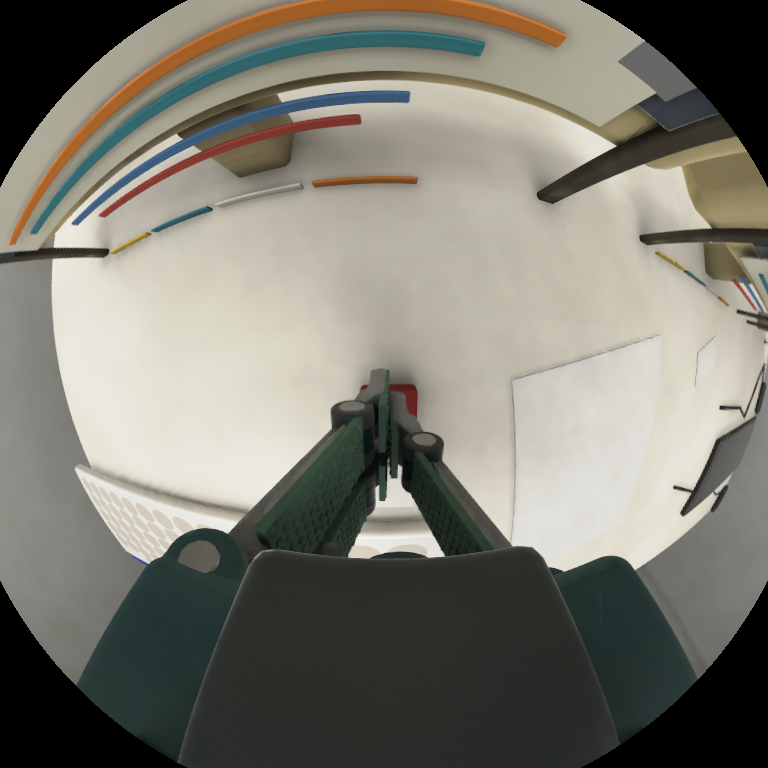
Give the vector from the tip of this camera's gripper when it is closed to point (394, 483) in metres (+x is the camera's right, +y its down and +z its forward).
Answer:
(0.007, 0.070, 0.060)

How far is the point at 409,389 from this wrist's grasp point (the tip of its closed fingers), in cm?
5.1

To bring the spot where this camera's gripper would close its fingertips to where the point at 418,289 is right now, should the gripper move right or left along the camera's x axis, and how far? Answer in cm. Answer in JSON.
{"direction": "right", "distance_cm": 2.6}

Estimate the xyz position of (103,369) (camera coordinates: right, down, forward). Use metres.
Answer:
(-0.430, -0.022, 0.230)

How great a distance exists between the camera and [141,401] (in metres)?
0.244

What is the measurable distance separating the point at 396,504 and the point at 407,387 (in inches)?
4.76

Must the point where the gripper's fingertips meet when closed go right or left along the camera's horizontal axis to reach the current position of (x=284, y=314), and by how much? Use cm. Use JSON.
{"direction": "left", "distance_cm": 9.1}

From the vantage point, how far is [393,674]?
0.033ft

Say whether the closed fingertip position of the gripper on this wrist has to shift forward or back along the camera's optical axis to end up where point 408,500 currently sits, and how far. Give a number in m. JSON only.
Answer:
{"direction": "forward", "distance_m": 0.067}

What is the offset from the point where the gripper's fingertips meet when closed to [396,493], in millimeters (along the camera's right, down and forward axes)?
(10, 83, 64)

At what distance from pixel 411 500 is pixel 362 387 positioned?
0.124m

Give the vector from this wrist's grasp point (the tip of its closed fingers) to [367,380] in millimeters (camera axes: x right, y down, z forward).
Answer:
(-17, -27, 59)

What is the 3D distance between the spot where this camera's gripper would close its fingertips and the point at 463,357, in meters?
0.098

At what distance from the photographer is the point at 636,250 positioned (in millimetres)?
178

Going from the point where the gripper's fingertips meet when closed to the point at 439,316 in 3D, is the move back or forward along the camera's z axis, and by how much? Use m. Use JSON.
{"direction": "forward", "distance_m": 0.040}

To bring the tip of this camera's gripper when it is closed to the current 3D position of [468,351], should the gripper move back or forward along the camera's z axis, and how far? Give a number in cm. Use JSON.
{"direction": "forward", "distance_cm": 4.9}

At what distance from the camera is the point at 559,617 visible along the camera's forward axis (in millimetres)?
12

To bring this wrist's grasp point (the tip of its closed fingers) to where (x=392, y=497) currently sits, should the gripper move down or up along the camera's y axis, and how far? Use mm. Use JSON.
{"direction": "down", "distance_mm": 88}

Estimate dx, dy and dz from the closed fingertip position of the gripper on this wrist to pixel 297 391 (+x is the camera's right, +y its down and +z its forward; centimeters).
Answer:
(-8.4, -1.7, 6.3)
